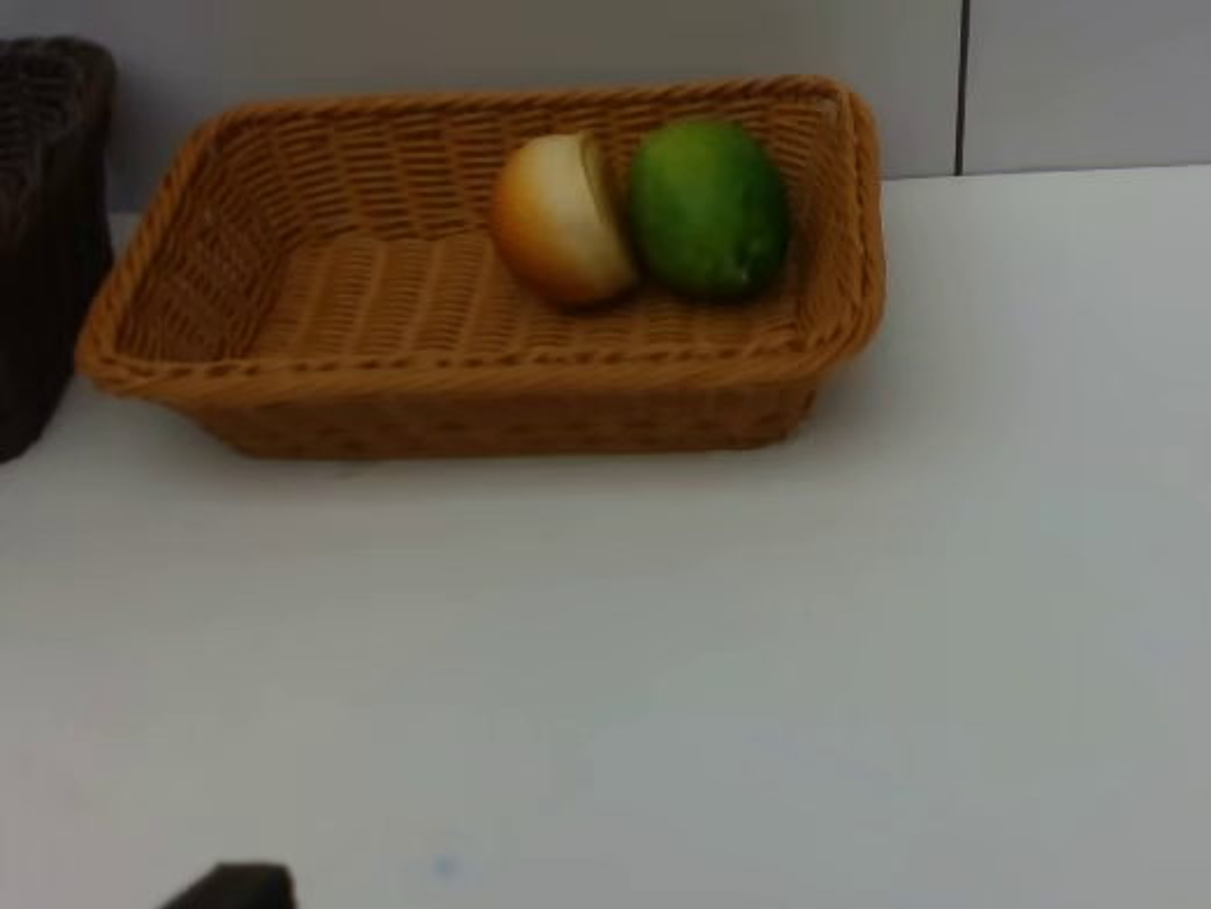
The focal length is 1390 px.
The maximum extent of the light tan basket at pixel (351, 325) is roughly 27.9 cm.
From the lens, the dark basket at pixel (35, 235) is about 50.4 cm away.
